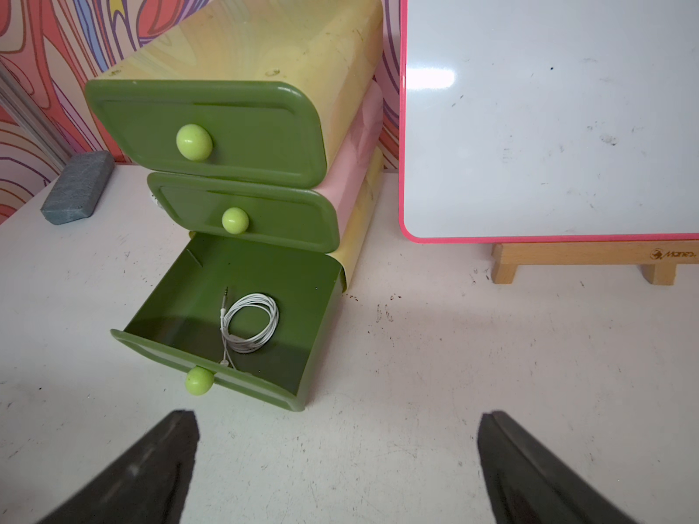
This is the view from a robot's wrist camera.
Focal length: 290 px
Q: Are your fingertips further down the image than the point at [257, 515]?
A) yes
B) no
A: B
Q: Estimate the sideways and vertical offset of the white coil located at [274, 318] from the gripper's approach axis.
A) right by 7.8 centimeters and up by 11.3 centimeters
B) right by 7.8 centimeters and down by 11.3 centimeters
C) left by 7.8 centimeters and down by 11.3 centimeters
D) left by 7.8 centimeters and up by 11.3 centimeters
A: C
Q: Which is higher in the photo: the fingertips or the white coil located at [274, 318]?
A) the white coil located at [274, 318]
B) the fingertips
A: A
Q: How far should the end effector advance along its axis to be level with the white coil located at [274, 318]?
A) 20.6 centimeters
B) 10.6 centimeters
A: A
